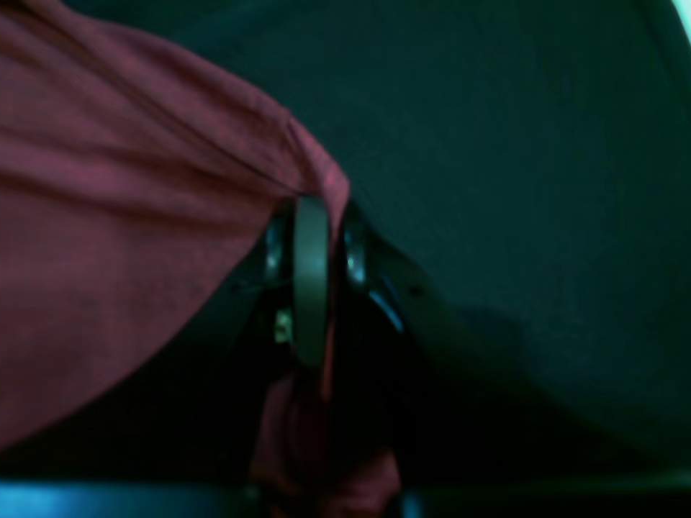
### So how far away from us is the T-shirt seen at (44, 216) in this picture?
131 mm

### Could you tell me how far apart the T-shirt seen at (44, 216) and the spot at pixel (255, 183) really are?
75 mm

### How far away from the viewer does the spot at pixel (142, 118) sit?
127 mm

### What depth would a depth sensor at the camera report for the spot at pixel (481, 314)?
142 mm

